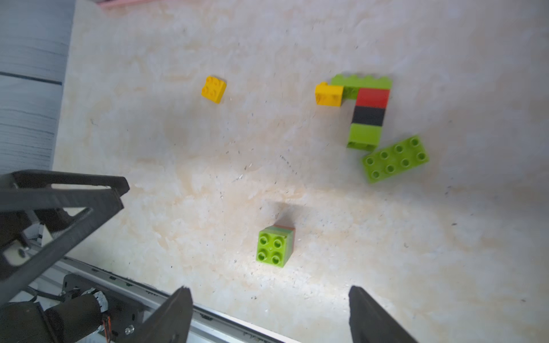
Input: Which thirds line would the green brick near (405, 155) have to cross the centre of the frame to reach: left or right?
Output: left
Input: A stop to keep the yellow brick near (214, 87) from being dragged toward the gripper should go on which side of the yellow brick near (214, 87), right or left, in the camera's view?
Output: right
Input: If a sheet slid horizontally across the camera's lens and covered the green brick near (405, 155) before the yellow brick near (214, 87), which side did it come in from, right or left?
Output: right
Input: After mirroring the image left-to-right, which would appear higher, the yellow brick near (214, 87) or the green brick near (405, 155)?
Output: the yellow brick
